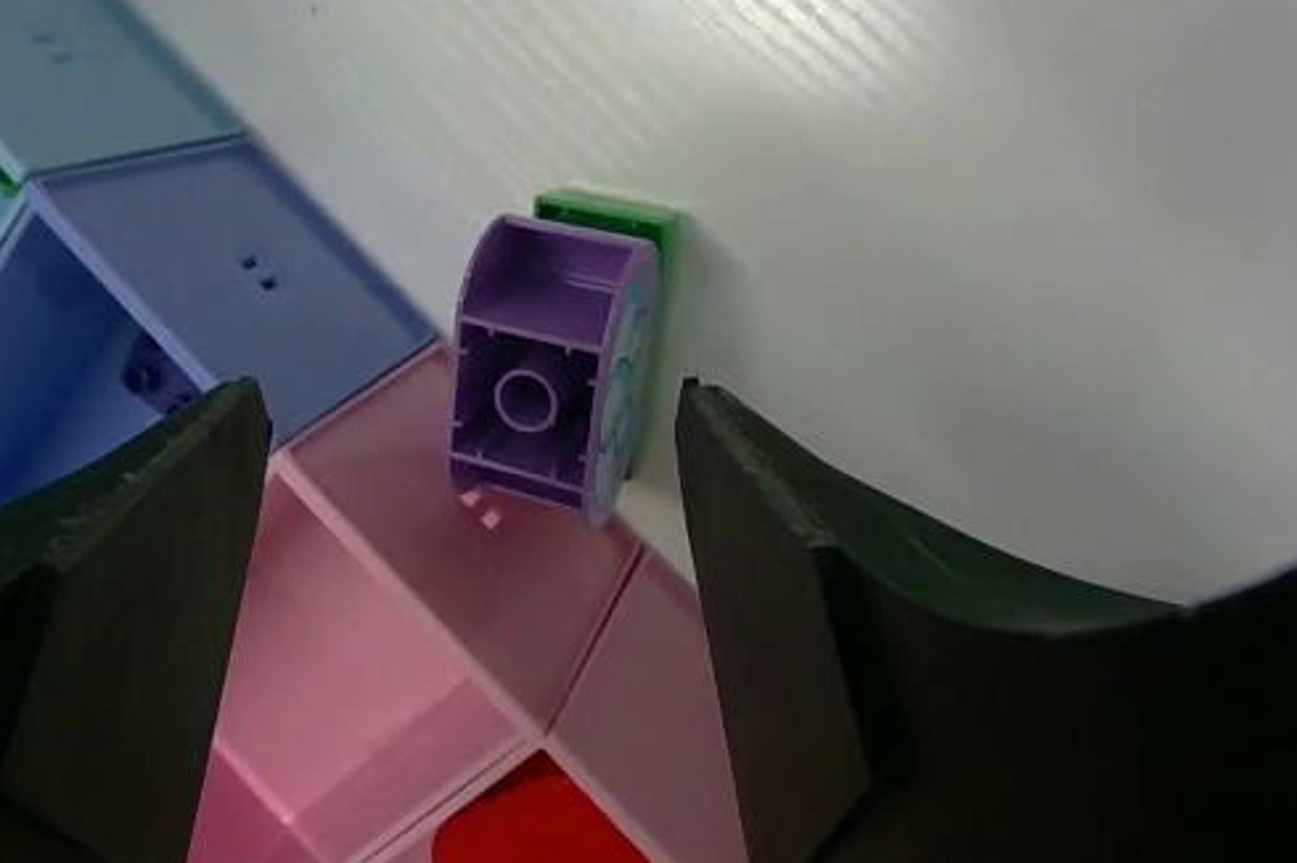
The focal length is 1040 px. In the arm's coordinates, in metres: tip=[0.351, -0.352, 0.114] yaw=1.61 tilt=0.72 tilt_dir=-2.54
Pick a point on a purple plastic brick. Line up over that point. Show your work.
Purple plastic brick: pixel (554, 303)
Where the gripper would land: (605, 305)
Error right in the picture ≈ -0.010 m
Error up in the picture ≈ 0.000 m
Picture right, in the arm's axes = (cos(yaw), sin(yaw)) = (cos(1.61), sin(1.61)) = (-0.039, 0.999)
Picture up, in the arm's axes = (-sin(yaw), cos(yaw)) = (-0.999, -0.039)
Move = error right · picture right + error up · picture up = -0.010 · (-0.039, 0.999) + 0.000 · (-0.999, -0.039) = (0.000, -0.010) m
Goal = tip + move = (0.351, -0.352) + (0.000, -0.010) = (0.351, -0.362) m
Distance to move = √(0.000² + (-0.010)²) = 0.010 m
Already lined up (within 0.02 m)? 0.010 < 0.02, so yes
